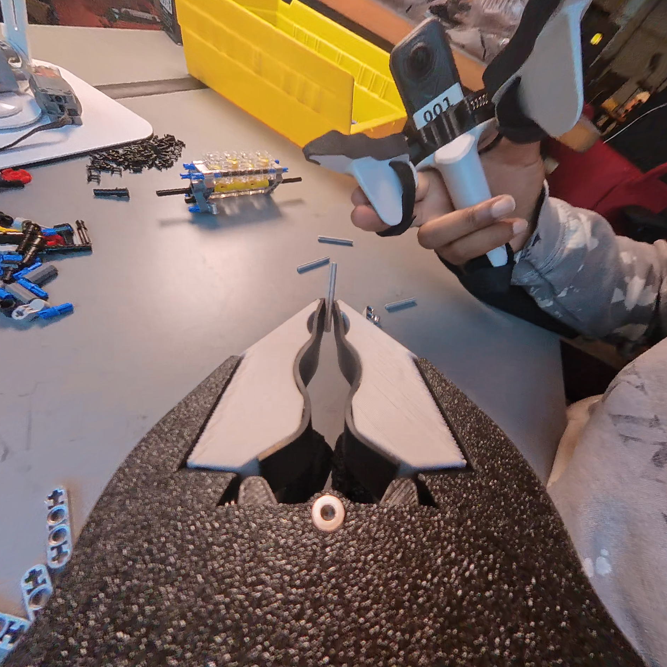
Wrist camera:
State how much farther from the camera point (439, 11) is than point (98, 647).
20.8 inches
Is it point (0, 492) or point (380, 314) that's farther from the camera?
point (380, 314)
distance from camera to point (521, 574)?
1.8 inches
What is the true 3D distance from point (0, 492) to point (380, 314)?
9.9 inches
From the camera's point of view, how much farther is point (30, 212) than point (530, 101)?
1.8 inches
